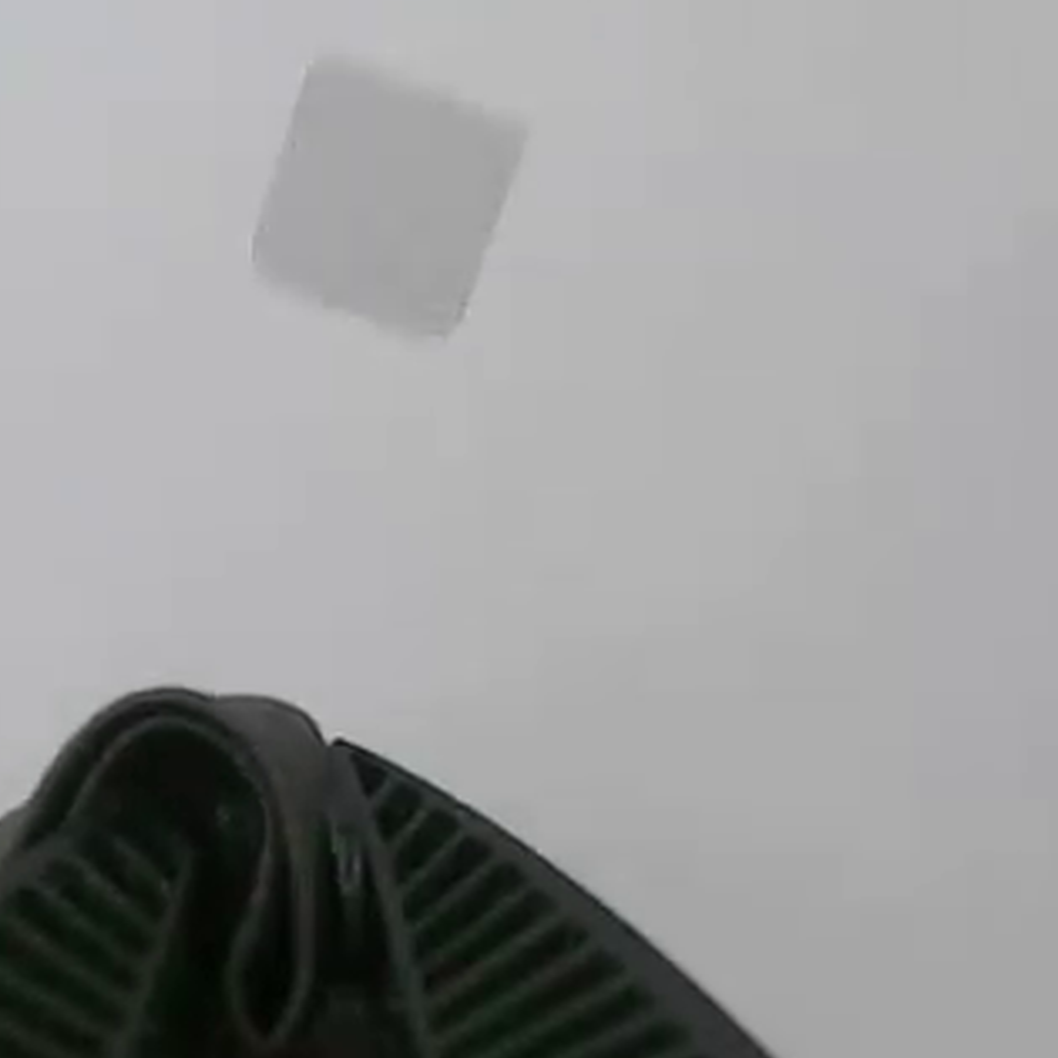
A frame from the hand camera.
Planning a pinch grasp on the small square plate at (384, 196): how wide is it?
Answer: 2.3 inches
